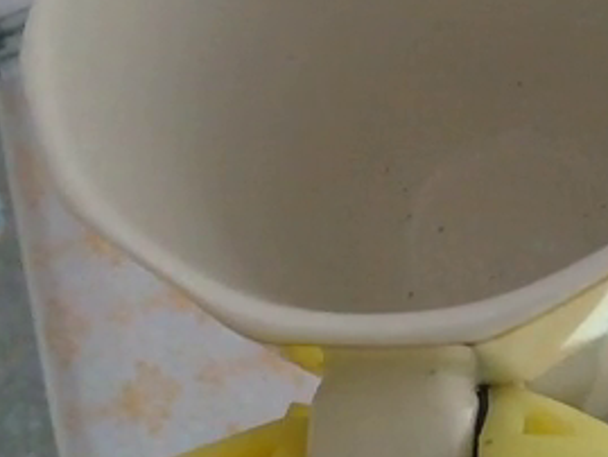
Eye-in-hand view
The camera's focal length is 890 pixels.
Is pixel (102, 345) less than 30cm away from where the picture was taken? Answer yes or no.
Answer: No.
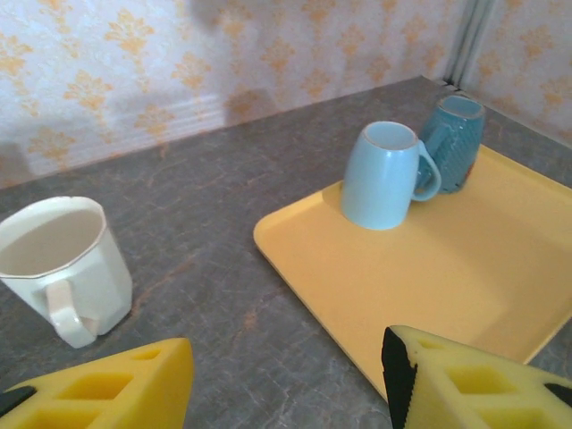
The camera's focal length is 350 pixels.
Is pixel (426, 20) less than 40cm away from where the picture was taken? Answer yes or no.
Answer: No.
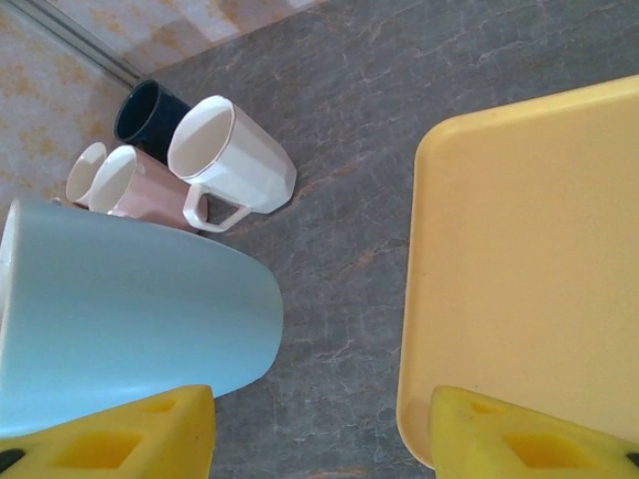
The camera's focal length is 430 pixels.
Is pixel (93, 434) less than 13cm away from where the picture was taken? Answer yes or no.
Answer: Yes.
